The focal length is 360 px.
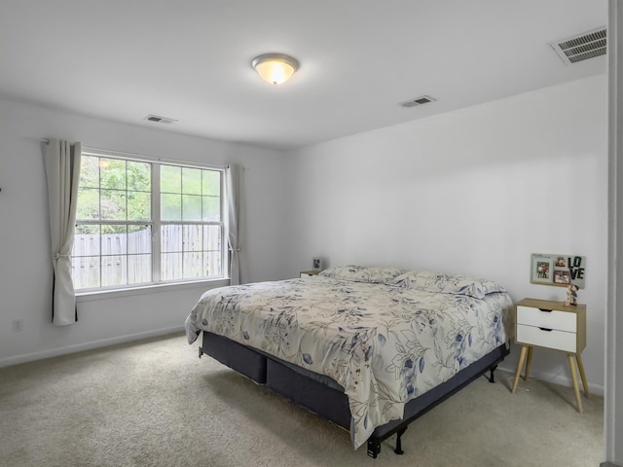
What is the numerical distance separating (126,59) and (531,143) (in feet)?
11.2

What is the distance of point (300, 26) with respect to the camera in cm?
217

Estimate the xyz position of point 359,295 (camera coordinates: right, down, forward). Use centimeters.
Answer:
(43, 55, 318)

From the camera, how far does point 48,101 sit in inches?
135

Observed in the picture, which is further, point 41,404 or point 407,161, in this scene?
point 407,161

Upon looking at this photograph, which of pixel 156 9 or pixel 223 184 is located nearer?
pixel 156 9

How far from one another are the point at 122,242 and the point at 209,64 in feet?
8.40

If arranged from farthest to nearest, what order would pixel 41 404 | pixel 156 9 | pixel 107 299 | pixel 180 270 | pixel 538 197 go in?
pixel 180 270, pixel 107 299, pixel 538 197, pixel 41 404, pixel 156 9

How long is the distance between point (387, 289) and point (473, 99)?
1983mm

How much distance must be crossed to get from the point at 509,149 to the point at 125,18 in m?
3.23

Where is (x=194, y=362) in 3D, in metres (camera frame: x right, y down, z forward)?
(-1.15, 1.27, 3.50)

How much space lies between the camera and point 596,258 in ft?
9.43

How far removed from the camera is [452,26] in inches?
85.7

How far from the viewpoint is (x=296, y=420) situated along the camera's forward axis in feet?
8.05

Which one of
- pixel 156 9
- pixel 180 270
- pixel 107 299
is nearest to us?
pixel 156 9

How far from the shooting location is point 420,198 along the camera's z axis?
4020 millimetres

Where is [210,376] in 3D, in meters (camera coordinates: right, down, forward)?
(-0.90, 1.28, 3.20)

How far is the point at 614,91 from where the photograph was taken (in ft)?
1.76

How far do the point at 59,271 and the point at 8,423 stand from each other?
161 centimetres

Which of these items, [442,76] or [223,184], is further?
[223,184]

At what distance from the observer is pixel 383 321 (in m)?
2.28

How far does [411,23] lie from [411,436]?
2555 mm

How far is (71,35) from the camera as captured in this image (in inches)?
88.8
